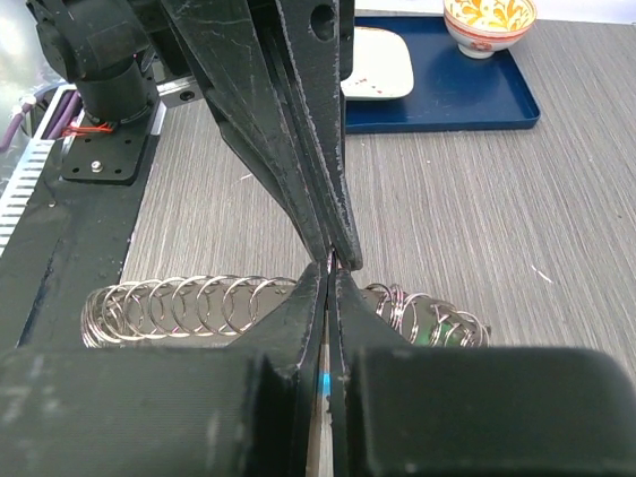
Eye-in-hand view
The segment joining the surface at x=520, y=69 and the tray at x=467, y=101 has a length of 8.8 cm.
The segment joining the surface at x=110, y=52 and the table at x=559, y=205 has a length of 44.7 cm.
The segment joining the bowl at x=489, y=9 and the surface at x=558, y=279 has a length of 37.9 cm.
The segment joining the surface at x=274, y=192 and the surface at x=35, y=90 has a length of 47.6 cm.
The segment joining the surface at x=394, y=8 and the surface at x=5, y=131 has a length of 54.8 cm.
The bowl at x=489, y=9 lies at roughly 56.2 cm from the camera.
